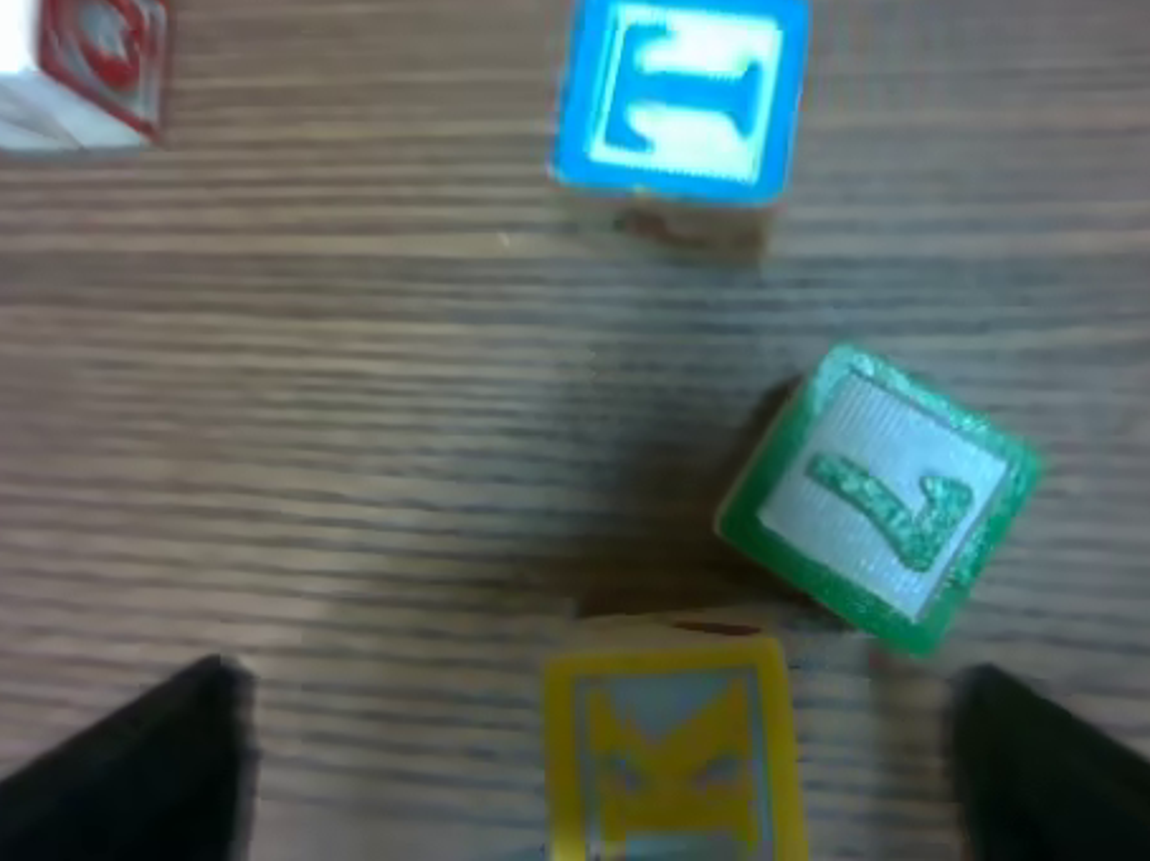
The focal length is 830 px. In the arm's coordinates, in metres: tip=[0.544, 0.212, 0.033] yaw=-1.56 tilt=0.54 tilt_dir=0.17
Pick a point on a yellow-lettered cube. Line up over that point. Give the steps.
Yellow-lettered cube: pixel (664, 748)
Going straight down, the gripper lands at: (620, 693)
Offset right in the picture ≈ 0.006 m
Offset up in the picture ≈ -0.006 m
Picture right, in the arm's axes = (cos(yaw), sin(yaw)) = (cos(-1.56), sin(-1.56)) = (0.011, -1.000)
Picture up, in the arm's axes = (-sin(yaw), cos(yaw)) = (1.000, 0.011)
Move = offset right × picture right + offset up × picture up = 0.006 × (0.011, -1.000) + (-0.006) × (1.000, 0.011) = (-0.006, -0.006) m
Target = tip + move = (0.544, 0.212) + (-0.006, -0.006) = (0.538, 0.206) m
Length of the move = √((-0.006)² + (-0.006)²) = 0.008 m
Already lined up (within 0.02 m)? 0.008 < 0.02, so yes
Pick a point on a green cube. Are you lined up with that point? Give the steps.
Green cube: pixel (880, 497)
Going straight down, the gripper lands at: (620, 693)
Offset right in the picture ≈ 0.031 m
Offset up in the picture ≈ 0.024 m
Picture right, in the arm's axes = (cos(yaw), sin(yaw)) = (cos(-1.56), sin(-1.56)) = (0.011, -1.000)
Picture up, in the arm's axes = (-sin(yaw), cos(yaw)) = (1.000, 0.011)
Move = offset right × picture right + offset up × picture up = 0.031 × (0.011, -1.000) + 0.024 × (1.000, 0.011) = (0.024, -0.031) m
Target = tip + move = (0.544, 0.212) + (0.024, -0.031) = (0.568, 0.181) m
Length of the move = √(0.024² + (-0.031)²) = 0.039 m
Lined up (within 0.02 m)? 0.039 ≥ 0.02, so no
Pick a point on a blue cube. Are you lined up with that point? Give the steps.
Blue cube: pixel (680, 89)
Going straight down, the gripper lands at: (620, 693)
Offset right in the picture ≈ 0.007 m
Offset up in the picture ≈ 0.076 m
Picture right, in the arm's axes = (cos(yaw), sin(yaw)) = (cos(-1.56), sin(-1.56)) = (0.011, -1.000)
Picture up, in the arm's axes = (-sin(yaw), cos(yaw)) = (1.000, 0.011)
Move = offset right × picture right + offset up × picture up = 0.007 × (0.011, -1.000) + 0.076 × (1.000, 0.011) = (0.076, -0.006) m
Target = tip + move = (0.544, 0.212) + (0.076, -0.006) = (0.620, 0.206) m
Length of the move = √(0.076² + (-0.006)²) = 0.076 m
Lined up (within 0.02 m)? 0.076 ≥ 0.02, so no
